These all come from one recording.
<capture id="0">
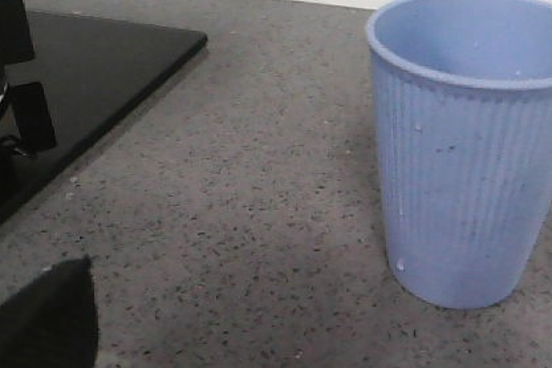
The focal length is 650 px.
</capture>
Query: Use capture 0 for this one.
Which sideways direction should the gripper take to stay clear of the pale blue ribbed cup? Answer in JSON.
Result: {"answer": "left"}
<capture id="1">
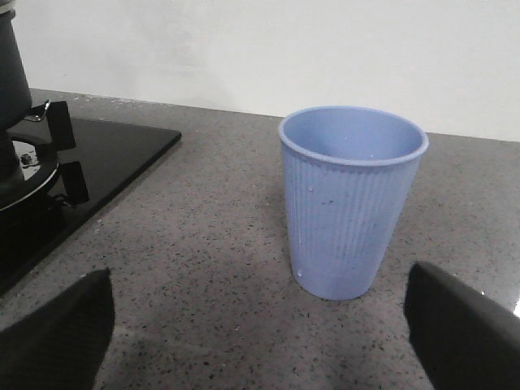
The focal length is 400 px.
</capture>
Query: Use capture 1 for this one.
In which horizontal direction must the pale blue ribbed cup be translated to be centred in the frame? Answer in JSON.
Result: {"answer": "left"}
